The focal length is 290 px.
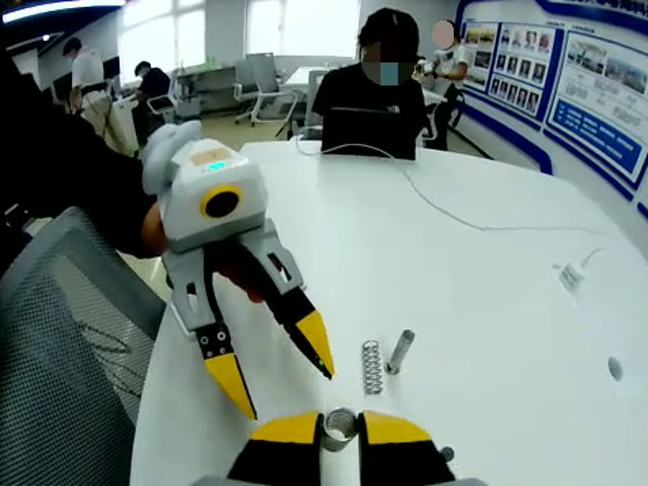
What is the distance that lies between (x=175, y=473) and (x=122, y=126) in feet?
11.549

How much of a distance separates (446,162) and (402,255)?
435mm

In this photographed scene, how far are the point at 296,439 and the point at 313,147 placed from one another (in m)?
0.687

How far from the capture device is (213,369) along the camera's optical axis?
0.159 m

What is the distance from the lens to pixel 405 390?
22.8cm

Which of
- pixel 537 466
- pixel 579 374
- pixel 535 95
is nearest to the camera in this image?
pixel 537 466

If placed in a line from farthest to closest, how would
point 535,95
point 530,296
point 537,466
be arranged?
point 535,95 → point 530,296 → point 537,466

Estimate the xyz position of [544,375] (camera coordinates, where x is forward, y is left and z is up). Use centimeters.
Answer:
(22.7, -25.0, -14.3)

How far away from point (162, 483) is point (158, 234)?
0.216m

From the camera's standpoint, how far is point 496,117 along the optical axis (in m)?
2.733

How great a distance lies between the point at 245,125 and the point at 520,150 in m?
3.320

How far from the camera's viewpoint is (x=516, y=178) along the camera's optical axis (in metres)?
0.669

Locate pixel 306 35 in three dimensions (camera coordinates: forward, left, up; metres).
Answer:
(3.483, 0.317, 3.148)

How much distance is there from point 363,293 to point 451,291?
0.114 metres

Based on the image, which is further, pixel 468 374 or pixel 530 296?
pixel 530 296

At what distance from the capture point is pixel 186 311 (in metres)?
0.172

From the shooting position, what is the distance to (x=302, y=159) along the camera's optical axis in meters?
0.626

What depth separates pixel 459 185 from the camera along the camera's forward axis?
57.4 cm

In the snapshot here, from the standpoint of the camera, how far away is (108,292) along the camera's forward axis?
237 millimetres

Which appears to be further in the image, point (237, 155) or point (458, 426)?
point (458, 426)

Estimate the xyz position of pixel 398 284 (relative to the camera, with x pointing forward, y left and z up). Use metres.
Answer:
(0.335, -0.090, -0.049)

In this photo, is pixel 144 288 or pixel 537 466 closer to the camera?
pixel 537 466

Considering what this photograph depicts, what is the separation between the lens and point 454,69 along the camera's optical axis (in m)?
1.741
